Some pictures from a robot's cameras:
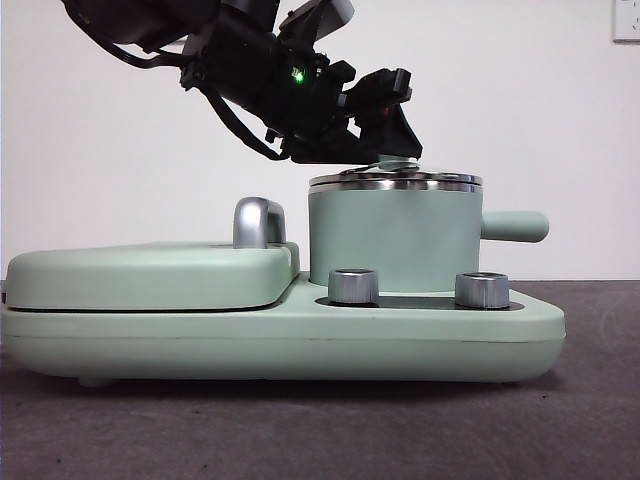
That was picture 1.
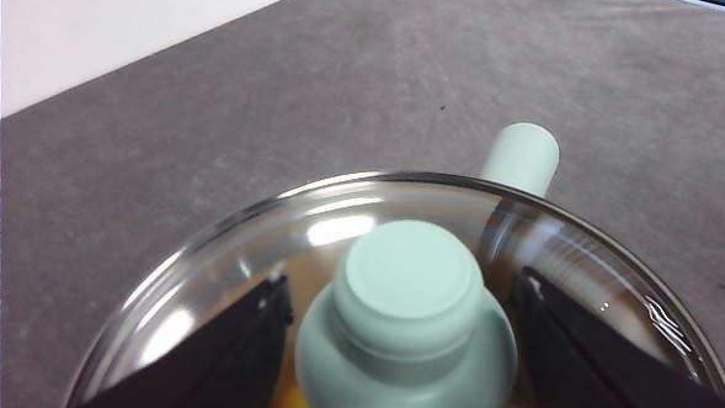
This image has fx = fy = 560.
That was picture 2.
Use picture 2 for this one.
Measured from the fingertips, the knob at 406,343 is 32 millimeters away.
